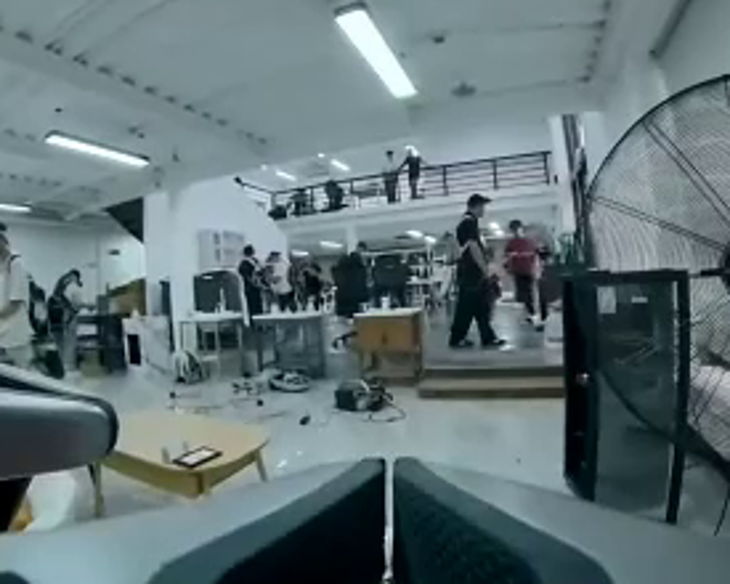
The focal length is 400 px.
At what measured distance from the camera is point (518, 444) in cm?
239.2

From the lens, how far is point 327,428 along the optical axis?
3085 millimetres

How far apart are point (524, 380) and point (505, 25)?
298.4cm

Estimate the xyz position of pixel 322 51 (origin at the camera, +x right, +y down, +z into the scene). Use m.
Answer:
(-0.357, -1.891, 2.863)

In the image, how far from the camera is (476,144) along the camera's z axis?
5.128 m

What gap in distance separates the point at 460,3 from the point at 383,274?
3.023 metres

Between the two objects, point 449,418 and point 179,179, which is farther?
point 179,179

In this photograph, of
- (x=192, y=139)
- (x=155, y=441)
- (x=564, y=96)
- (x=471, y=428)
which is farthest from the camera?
(x=192, y=139)

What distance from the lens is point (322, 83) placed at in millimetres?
3403

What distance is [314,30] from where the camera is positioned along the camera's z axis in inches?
101.31

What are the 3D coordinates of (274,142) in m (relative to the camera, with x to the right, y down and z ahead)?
(-1.083, -1.763, 4.521)

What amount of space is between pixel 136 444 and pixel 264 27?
270.0 cm

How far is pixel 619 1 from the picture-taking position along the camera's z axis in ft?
6.537

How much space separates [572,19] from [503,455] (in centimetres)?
313.1

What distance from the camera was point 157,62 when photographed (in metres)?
2.765

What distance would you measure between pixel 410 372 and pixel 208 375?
2665mm

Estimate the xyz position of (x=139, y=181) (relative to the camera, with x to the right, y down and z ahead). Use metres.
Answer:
(-3.089, -1.464, 5.006)

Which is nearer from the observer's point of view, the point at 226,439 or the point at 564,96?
the point at 226,439

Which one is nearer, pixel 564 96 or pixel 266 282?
pixel 564 96

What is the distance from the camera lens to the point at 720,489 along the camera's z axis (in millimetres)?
1398

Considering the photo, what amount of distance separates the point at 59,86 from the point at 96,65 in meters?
0.566

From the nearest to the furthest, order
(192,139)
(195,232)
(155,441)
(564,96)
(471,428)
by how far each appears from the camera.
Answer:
1. (155,441)
2. (471,428)
3. (564,96)
4. (192,139)
5. (195,232)

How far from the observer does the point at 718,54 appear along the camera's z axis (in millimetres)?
1434
